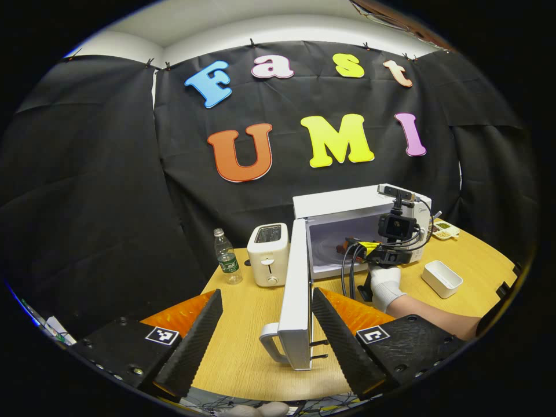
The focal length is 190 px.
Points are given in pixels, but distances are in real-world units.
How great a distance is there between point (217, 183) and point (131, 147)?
0.494 metres

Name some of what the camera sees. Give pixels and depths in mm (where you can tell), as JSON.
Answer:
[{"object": "white toaster", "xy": [268, 254], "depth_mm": 525}, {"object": "microwave", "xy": [333, 202], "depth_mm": 589}, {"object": "plastic water bottle", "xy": [227, 258]}, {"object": "small white container", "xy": [442, 278]}, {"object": "wooden table", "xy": [244, 341], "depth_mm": 338}]

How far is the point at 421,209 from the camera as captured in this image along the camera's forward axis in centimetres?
43.6

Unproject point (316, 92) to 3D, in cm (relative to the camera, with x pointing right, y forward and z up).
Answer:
(22.0, 81.8, 72.7)

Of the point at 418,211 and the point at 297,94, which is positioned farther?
the point at 297,94

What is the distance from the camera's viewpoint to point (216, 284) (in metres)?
0.602

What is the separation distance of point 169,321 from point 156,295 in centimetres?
88.9

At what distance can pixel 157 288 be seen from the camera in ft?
2.250

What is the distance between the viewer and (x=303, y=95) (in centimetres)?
82.2

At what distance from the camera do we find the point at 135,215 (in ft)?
2.105

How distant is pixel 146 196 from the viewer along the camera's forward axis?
0.697 m

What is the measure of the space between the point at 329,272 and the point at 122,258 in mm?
835

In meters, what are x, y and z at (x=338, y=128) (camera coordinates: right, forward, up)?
(0.329, 0.875, 0.486)

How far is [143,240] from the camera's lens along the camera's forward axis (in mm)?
667

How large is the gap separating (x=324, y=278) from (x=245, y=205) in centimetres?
56.0

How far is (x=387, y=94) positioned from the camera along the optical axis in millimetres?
762

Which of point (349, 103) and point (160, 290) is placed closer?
point (160, 290)

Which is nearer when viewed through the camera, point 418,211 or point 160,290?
point 418,211
